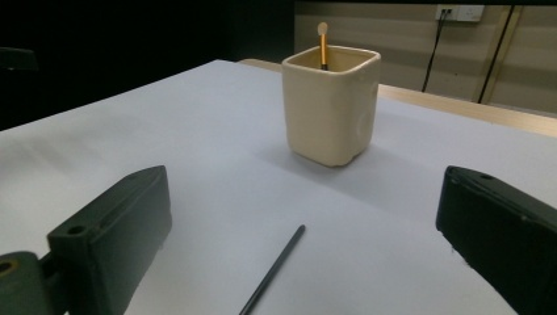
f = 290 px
Is the cup at (x=330, y=95) narrow enough to fit in a gripper that opens to 69 mm? Yes or no?

no

To end up at the makeup brush at (x=322, y=28), does the thin black stick at (x=273, y=271) have to move farther from the camera or closer to it?

farther

Vertical direction only, in the image: which way is the thin black stick at (x=273, y=271) from the cup at (x=330, y=95), up or down?

down

If the robot picked up the makeup brush at (x=322, y=28), which way would it have to carry it in the image to reach the thin black stick at (x=273, y=271), down or up?

down

